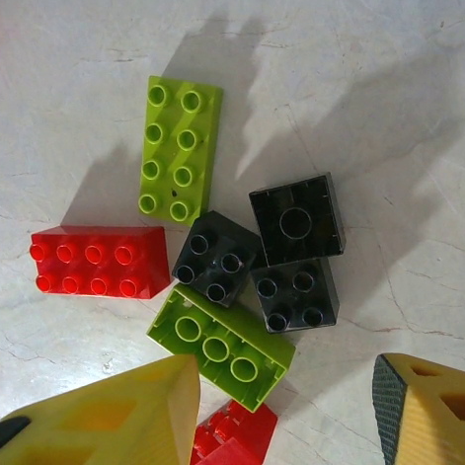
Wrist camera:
Calling sorted(objects, key=lambda o: o.y) on pixel coordinates with y pointing down, which is first, the red lego at pixel (111, 262) or the lime green lego at pixel (183, 109)?
Answer: The lime green lego
If this photo were flipped upside down, would the red lego at pixel (111, 262) appear above the lime green lego at pixel (183, 109)?
Answer: Yes
A cursor meant for the red lego at pixel (111, 262) was placed on the lime green lego at pixel (183, 109) by mistake. Which direction, as seen in this photo, corrects it: right or left?
Answer: Left
If you stuck a marker halfway between the lime green lego at pixel (183, 109) and the red lego at pixel (111, 262), which side of the marker would the lime green lego at pixel (183, 109) be on, right or left?
Answer: Right
